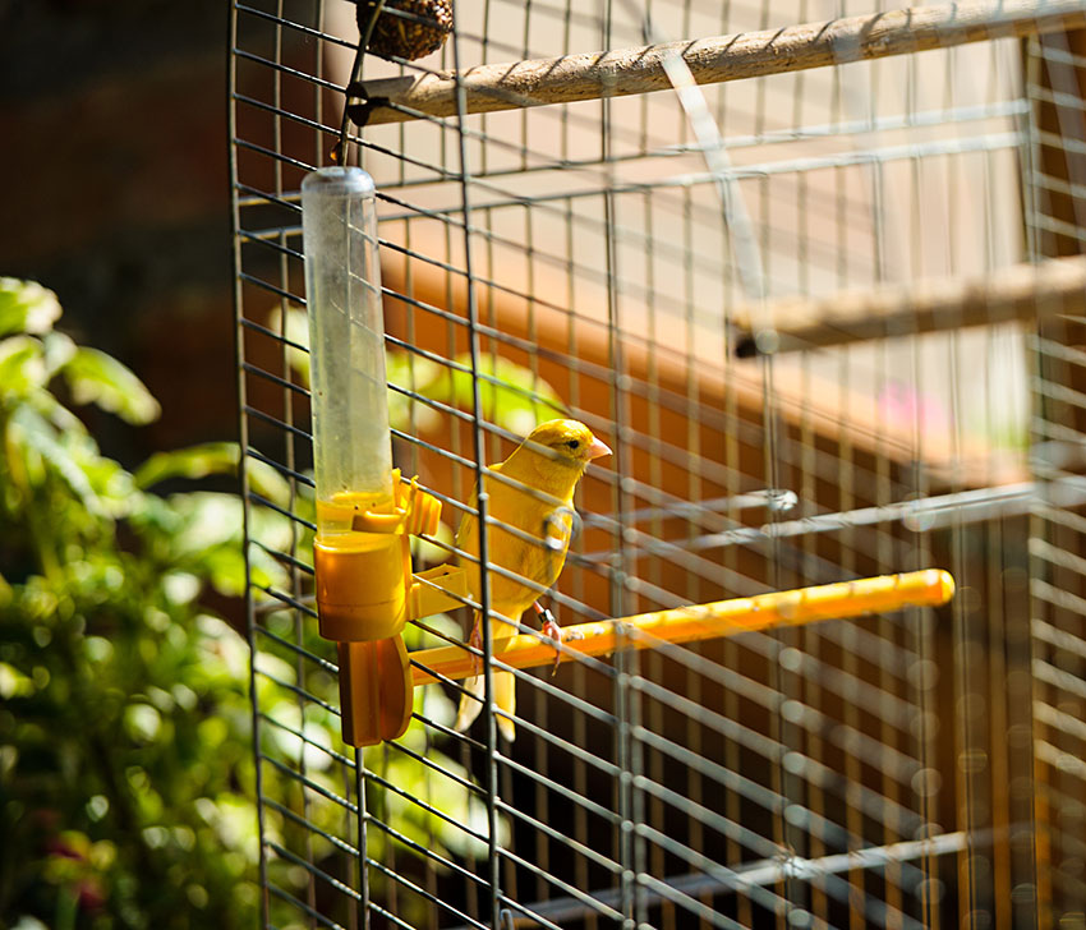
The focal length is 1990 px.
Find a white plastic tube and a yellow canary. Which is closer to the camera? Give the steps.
White plastic tube: pixel (351, 413), depth: about 62.9 cm
Yellow canary: pixel (523, 551), depth: about 69.9 cm
Depths: 62.9 < 69.9
Closer: white plastic tube
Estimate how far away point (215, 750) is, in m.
1.012
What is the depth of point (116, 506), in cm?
98.0
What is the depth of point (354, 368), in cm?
62.8
